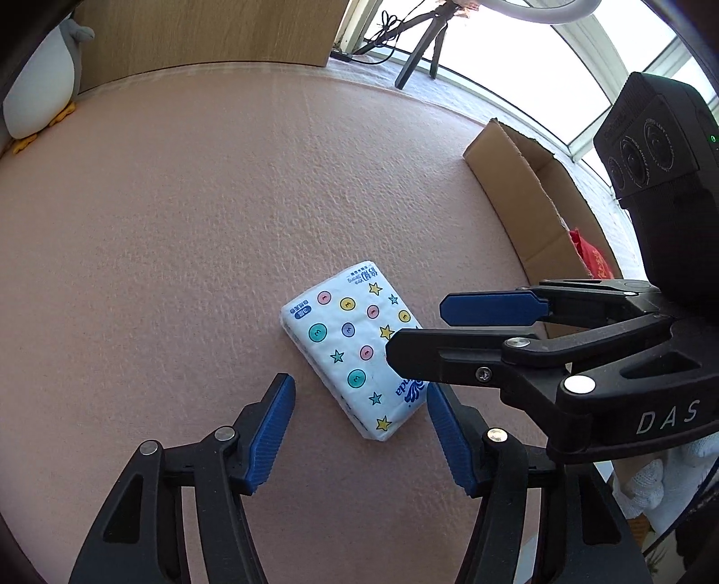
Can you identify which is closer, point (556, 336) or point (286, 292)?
point (286, 292)

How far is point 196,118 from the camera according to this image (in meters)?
0.167

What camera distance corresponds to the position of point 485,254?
0.220 metres

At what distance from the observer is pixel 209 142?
0.162m

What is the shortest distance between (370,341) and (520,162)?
0.228m

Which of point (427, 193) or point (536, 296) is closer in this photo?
point (536, 296)

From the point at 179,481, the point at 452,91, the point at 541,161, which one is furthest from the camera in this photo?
the point at 452,91

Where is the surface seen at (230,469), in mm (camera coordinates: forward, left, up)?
(62, 37, -46)

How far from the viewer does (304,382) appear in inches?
5.17

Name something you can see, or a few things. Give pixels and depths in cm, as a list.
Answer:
- open cardboard box (530,198): 20.6 cm
- white tissue pack (355,346): 11.9 cm
- pink mat (179,269): 12.6 cm

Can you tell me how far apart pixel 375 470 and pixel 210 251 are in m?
0.148

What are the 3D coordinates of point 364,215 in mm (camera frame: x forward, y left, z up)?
(184, -2, 63)

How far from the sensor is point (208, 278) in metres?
0.131

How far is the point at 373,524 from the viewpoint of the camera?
0.371 feet

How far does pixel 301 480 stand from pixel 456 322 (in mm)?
117

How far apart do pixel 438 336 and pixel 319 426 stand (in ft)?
0.247

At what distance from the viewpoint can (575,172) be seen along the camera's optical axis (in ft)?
2.029

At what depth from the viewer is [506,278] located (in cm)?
21.9
